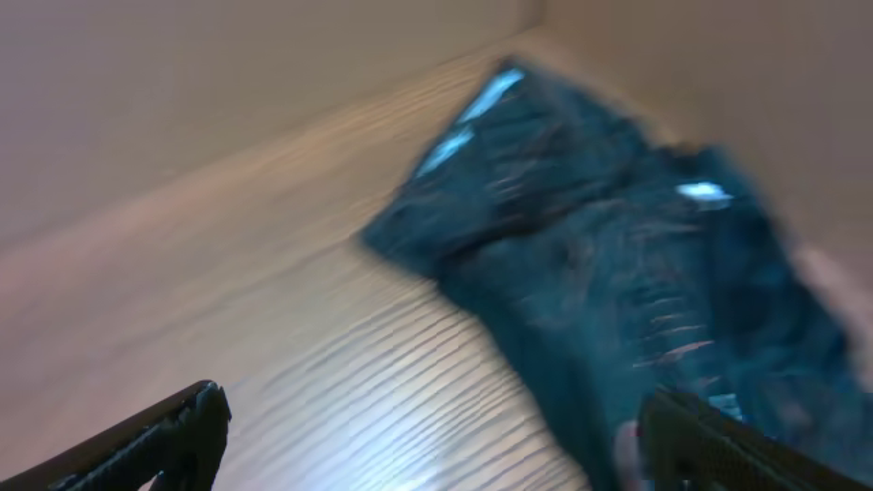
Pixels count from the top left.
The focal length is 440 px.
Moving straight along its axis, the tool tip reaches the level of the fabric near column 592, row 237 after twenty-six centimetres.
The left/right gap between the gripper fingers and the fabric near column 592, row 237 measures thirteen centimetres to the right.
